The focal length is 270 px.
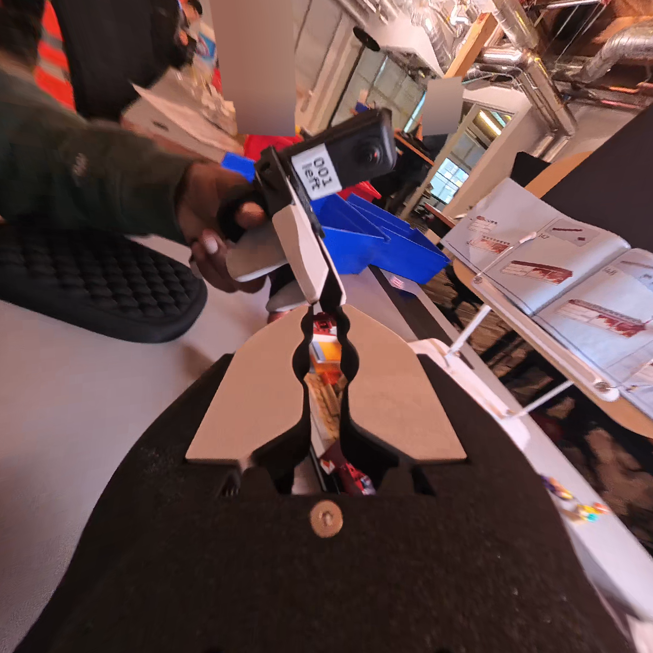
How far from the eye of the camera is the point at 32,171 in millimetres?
221

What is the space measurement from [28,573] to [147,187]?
247mm

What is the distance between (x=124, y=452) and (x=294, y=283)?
163 millimetres

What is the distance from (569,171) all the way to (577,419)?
81.29 inches

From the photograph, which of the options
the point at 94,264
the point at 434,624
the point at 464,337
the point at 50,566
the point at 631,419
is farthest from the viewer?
the point at 464,337

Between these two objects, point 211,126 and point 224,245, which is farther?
point 211,126

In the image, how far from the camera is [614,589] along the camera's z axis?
1.017 ft

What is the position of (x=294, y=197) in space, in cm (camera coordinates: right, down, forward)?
(-1.9, -7.4, 15.7)

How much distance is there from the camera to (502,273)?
1.290ft

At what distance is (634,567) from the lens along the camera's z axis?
356mm

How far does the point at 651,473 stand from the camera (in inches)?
43.44

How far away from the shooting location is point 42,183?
0.227 m

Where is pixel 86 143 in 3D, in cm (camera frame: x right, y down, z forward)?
(-19.2, -14.6, 21.8)

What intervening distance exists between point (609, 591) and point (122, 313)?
582mm

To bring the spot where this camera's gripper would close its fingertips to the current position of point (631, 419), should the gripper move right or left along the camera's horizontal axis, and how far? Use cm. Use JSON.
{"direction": "right", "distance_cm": 32.9}

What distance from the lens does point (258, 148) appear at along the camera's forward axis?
0.725m

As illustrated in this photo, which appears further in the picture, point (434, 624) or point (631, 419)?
point (631, 419)

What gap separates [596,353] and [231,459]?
1.373ft

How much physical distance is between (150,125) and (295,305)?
2.227 feet

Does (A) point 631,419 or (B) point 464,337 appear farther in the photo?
(B) point 464,337

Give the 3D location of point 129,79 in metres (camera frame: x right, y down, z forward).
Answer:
(-0.646, -0.810, 0.897)

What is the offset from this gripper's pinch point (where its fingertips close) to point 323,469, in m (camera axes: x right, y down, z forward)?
(-0.002, 0.131, 0.091)

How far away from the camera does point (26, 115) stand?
0.213 meters

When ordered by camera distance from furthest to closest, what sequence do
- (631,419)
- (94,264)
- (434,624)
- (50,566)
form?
(631,419), (94,264), (50,566), (434,624)

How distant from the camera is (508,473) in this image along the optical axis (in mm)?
60

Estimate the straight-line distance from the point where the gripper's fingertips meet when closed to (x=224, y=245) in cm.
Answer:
10.6

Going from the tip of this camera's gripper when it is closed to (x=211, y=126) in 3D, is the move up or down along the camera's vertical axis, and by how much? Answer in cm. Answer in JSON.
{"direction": "up", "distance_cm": 61.3}
